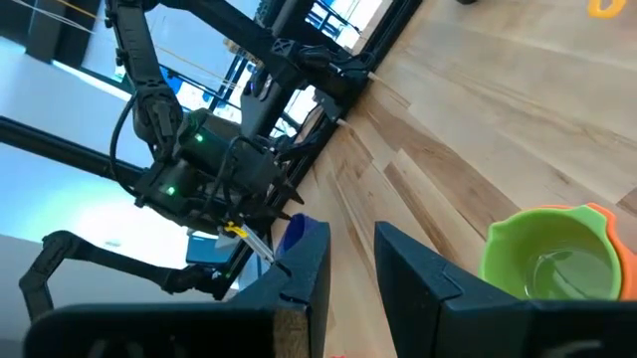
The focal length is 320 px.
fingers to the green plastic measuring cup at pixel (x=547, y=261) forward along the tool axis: 0.112 m
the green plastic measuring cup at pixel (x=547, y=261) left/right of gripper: Right
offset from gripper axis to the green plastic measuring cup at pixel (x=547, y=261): Right: 0.160 m / down: 0.088 m
